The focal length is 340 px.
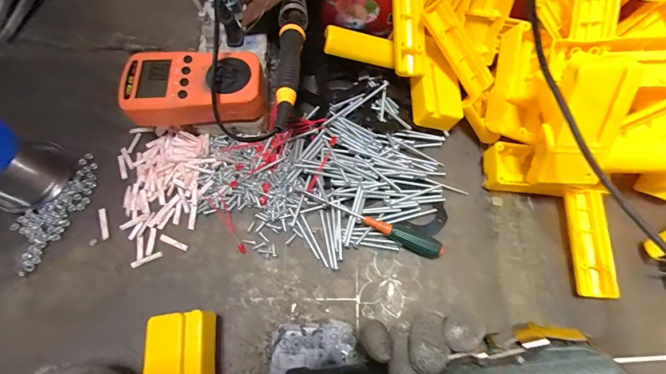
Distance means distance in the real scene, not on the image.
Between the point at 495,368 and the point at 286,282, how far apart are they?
0.607 feet

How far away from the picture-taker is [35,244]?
31.9 centimetres

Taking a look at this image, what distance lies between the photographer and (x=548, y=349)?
177mm

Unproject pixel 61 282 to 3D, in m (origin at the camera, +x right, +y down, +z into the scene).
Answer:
(-0.251, 0.089, 0.316)

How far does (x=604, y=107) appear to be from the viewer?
263 millimetres

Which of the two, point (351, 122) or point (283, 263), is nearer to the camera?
point (283, 263)

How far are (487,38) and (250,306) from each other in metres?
0.363

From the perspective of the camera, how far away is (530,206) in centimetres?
34.8

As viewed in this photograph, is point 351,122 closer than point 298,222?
No

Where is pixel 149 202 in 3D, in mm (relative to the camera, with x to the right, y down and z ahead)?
(-182, 15, 339)

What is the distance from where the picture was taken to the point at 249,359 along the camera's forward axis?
0.948ft

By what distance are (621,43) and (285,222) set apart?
13.71 inches

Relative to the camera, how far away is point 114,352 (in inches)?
11.54

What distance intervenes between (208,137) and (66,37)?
332mm

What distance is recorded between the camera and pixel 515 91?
1.152 feet

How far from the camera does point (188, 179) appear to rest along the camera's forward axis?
0.342 metres

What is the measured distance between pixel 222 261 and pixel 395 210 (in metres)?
0.171

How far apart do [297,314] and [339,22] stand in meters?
0.324

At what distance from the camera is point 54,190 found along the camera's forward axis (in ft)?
1.109

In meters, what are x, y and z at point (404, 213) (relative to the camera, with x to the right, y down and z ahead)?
(0.070, 0.025, 0.335)
